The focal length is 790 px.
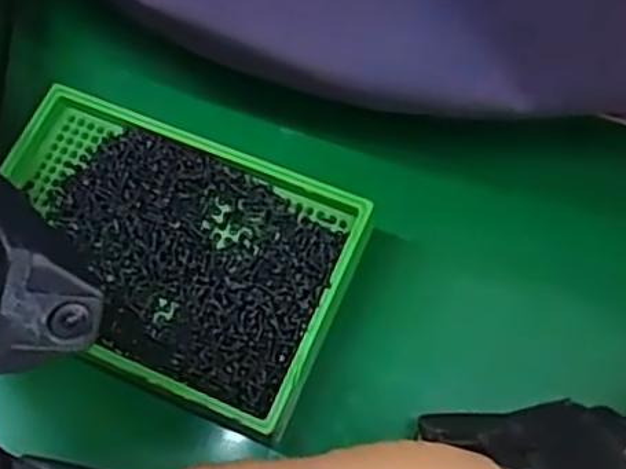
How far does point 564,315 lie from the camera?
12.17 inches

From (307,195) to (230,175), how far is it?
0.031 meters

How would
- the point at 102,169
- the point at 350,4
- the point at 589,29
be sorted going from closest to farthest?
1. the point at 589,29
2. the point at 350,4
3. the point at 102,169

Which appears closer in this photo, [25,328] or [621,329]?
[25,328]

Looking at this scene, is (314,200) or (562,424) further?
(314,200)

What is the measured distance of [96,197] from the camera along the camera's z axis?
0.296 meters

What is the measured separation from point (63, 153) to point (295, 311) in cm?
11.6

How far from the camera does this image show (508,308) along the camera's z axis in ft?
1.021

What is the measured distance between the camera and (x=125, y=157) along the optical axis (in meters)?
0.301

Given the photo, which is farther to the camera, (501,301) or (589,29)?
(501,301)

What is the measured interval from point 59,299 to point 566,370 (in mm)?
194

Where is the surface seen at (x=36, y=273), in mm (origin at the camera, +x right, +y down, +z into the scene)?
(-65, 9, 184)

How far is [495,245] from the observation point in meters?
0.322

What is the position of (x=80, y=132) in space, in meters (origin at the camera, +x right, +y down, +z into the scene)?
(-0.093, -0.041, 0.313)

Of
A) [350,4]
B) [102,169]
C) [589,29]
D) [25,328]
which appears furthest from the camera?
[102,169]

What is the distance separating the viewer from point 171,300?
0.921 ft

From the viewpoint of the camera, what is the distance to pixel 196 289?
0.281 meters

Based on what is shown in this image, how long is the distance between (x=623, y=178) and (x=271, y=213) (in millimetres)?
147

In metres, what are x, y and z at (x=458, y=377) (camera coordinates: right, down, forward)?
(0.054, 0.054, 0.301)

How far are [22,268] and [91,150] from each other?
134 millimetres

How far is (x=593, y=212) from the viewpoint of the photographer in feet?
1.072

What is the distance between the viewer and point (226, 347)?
0.273m

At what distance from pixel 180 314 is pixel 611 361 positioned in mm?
160
